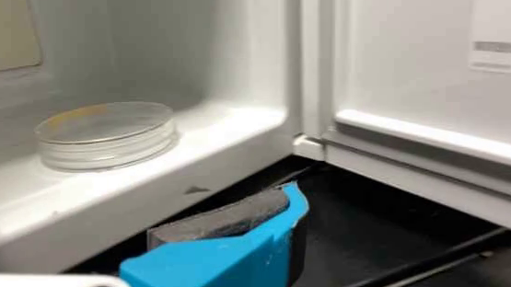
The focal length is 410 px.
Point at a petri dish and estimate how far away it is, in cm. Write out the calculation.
Position in the image: (103, 143)
Edge pixels: (39, 146), (174, 125)
Size in the image = √((174 - 39)² + (146 - 125)²) = 137 px
Physical size ≈ 8.9 cm
Depth = focal length · physical size / size in the image = 410 · 8.9 / 137 = 26.6 cm
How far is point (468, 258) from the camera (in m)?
0.252
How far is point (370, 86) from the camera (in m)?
0.268
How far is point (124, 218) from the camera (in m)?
0.235
